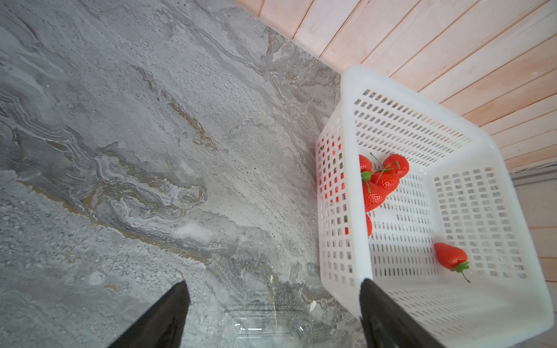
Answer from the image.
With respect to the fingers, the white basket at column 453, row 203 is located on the right.
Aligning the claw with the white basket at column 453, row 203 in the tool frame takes 31.8 centimeters to the right and 10.5 centimeters down.
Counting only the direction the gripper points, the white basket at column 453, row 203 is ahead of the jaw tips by 22.5 centimeters.
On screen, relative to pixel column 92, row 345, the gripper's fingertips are higher.
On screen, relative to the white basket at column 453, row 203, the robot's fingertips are lower.
